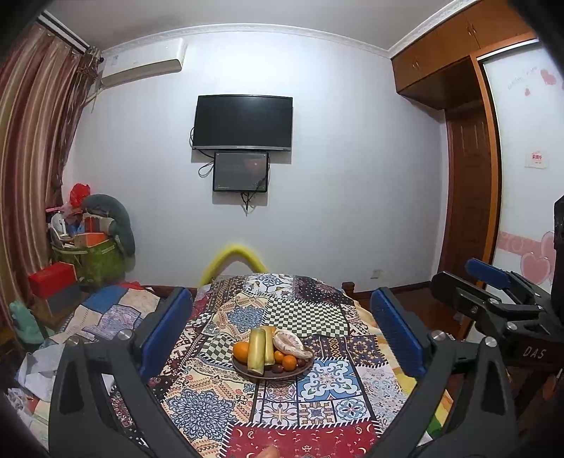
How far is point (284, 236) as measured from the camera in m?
1.684

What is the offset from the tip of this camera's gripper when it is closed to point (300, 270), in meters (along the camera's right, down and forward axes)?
(0.150, 0.316, 1.627)

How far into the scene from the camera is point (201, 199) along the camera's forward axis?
1.540 m

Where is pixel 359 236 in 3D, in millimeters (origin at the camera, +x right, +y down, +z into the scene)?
(657, 80, 1787)

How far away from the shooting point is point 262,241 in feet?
5.462

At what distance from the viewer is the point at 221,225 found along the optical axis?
1.596 m

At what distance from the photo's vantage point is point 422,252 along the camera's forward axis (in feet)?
6.408

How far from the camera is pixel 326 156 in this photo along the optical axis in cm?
162.4

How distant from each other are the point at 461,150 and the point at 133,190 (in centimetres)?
303.5

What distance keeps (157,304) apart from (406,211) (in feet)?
6.901

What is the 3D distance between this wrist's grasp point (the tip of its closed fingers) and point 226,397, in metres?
0.364

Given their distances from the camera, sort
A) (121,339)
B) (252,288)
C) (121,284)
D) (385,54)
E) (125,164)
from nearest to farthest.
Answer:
(121,339) → (252,288) → (121,284) → (125,164) → (385,54)

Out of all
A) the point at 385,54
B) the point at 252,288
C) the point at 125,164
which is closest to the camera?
the point at 252,288

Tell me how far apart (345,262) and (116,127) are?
2.350 meters

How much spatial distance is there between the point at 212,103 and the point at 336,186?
45.88 inches

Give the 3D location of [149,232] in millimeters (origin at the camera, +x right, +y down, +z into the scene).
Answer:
(-1061, 40, 1502)

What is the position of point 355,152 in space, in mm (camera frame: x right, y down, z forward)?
(600, -623, 1652)

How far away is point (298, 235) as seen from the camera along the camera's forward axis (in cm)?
169.9

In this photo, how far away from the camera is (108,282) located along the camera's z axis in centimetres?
118.3

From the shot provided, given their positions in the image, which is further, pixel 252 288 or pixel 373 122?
pixel 373 122

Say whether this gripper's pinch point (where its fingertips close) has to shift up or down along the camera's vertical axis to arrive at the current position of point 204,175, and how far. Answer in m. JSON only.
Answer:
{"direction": "up", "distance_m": 0.420}

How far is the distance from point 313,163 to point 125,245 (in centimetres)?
162.5

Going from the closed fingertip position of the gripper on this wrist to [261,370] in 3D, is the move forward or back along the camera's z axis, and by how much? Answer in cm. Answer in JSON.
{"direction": "forward", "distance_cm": 24.8}

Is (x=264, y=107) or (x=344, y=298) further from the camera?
(x=264, y=107)

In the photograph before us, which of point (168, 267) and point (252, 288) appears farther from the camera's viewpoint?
point (168, 267)

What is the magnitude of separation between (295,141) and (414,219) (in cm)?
136.4

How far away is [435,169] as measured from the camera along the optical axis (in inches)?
71.29
